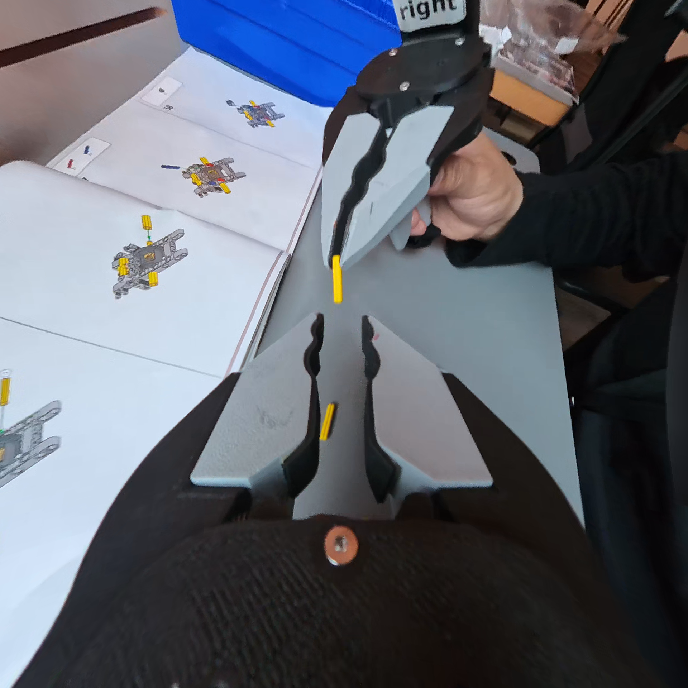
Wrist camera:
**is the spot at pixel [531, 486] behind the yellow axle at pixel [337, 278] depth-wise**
No

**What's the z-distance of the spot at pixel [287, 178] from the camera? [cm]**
28.8 centimetres, roughly.

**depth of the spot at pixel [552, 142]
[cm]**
I'd estimate 112.5 centimetres.

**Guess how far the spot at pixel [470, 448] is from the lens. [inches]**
Its depth is about 2.8 inches.

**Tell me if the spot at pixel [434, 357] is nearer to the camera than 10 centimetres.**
No

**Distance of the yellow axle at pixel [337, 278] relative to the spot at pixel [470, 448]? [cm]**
It's about 10.3 centimetres.

